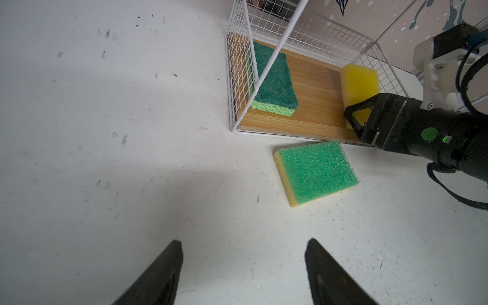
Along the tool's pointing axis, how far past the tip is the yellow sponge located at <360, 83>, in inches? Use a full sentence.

The remaining forward travel before the fingers are even with the yellow sponge located at <360, 83> is 10.2in.

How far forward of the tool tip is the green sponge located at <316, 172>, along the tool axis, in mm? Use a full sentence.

The remaining forward travel before the fingers are even with the green sponge located at <316, 172> is 130mm.

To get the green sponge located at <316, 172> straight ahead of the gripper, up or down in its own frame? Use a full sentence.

In the end effector's frame, pointing straight at the green sponge located at <316, 172> requires the gripper to move down.

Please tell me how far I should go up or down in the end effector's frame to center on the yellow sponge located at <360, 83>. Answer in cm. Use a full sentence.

The up/down offset of the yellow sponge located at <360, 83> from the tool axis, in the gripper frame, is 4.8cm up.

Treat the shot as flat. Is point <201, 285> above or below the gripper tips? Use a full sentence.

Point <201, 285> appears below the gripper tips in the shot.

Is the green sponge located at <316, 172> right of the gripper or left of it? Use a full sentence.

Compared with the jaws, the green sponge located at <316, 172> is off to the right.

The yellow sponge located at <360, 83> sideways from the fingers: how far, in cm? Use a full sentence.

The arm's lateral step to align the jaws with the yellow sponge located at <360, 83> is 21.3cm to the right.

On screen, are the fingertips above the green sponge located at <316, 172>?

No.

